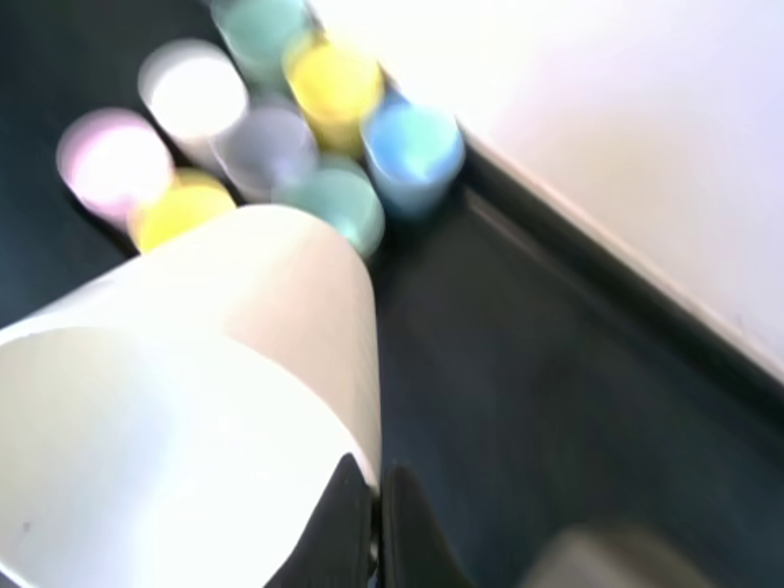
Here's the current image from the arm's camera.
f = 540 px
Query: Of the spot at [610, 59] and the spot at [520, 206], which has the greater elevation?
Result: The spot at [610, 59].
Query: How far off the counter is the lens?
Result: 44.5 cm.
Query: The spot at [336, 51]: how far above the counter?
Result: 8.8 cm.
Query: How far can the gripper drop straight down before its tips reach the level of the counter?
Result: 34.1 cm.
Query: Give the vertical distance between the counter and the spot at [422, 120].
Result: 8.3 cm.
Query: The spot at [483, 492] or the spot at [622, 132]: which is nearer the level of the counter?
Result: The spot at [483, 492].
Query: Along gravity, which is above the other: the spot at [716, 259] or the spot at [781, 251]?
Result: The spot at [781, 251].
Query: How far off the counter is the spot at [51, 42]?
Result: 0.0 cm.
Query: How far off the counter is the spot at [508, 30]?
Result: 15.7 cm.
